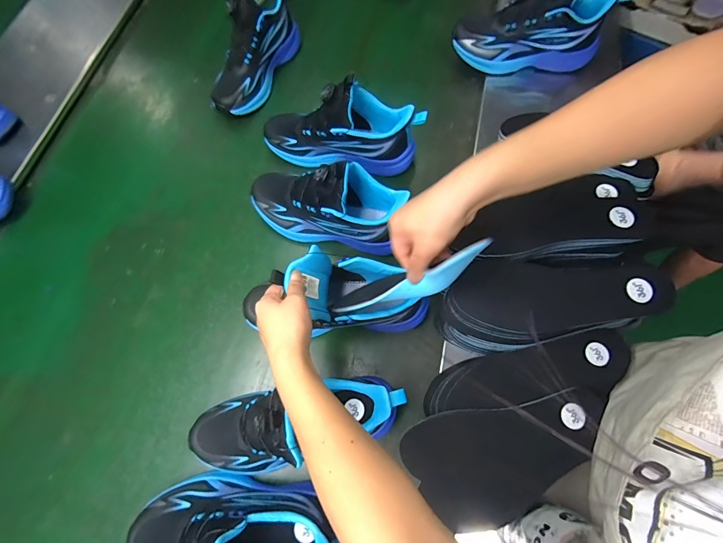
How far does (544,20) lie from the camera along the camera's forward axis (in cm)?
56.0

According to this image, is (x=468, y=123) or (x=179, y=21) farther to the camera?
(x=179, y=21)

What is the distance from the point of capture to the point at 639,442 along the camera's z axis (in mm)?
206

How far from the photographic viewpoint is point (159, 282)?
21.97 inches

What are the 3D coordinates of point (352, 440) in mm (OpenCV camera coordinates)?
(-7, 127, 259)

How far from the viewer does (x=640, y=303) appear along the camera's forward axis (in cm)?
38.7

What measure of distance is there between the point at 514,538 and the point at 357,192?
0.480m

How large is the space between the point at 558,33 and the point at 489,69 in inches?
4.46

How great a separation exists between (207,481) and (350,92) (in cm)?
53.8

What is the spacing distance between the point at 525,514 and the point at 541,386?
0.138m

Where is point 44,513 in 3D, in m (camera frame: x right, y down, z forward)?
(-0.413, 0.315, 0.452)

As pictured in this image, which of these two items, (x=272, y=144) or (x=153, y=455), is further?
(x=272, y=144)

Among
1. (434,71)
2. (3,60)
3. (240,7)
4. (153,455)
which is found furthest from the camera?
(3,60)

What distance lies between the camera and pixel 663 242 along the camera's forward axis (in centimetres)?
85.9

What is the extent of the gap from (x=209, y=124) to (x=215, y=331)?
0.401 meters

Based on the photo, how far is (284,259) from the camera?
56.3 cm

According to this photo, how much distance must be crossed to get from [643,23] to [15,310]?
152.8 cm

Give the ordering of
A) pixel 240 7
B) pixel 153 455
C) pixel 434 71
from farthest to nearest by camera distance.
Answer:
pixel 434 71 > pixel 240 7 > pixel 153 455

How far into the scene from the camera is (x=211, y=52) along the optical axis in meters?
0.988

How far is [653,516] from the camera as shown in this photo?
0.181 metres

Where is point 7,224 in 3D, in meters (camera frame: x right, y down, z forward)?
(-0.635, -0.084, 0.620)

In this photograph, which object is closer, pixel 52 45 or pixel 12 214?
pixel 12 214

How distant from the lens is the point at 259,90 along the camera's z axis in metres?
0.656
